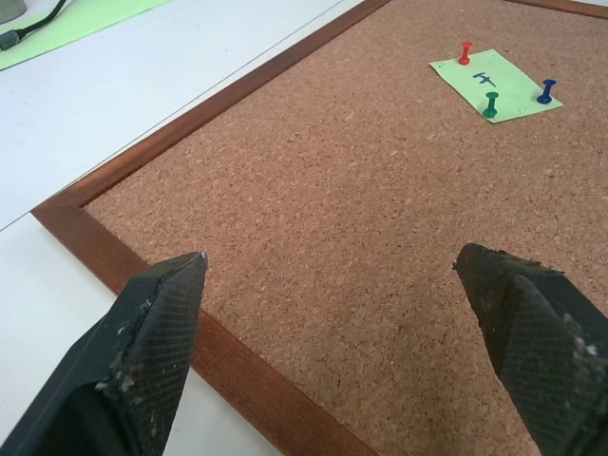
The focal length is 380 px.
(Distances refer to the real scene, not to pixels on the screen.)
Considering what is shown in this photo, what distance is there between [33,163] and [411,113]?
22.8cm

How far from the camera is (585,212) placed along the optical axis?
0.548ft

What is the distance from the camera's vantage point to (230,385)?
13.0 centimetres

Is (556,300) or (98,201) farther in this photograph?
(98,201)

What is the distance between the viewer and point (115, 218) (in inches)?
7.32

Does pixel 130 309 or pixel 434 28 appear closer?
pixel 130 309

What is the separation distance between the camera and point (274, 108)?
236mm

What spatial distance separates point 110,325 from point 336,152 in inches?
6.32

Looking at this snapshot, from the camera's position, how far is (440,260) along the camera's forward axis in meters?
0.16

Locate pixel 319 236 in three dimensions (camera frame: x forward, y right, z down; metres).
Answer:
(0.170, 0.008, 0.002)

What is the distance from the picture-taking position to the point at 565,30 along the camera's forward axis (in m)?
0.27

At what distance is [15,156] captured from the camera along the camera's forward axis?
0.23 meters

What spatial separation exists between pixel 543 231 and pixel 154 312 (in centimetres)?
16.3

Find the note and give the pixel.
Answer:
(495, 85)

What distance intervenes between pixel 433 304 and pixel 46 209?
0.19 metres

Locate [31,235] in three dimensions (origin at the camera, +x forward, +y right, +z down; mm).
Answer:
(187, -136, 2)

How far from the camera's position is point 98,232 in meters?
0.18

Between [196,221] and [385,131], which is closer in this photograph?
[196,221]
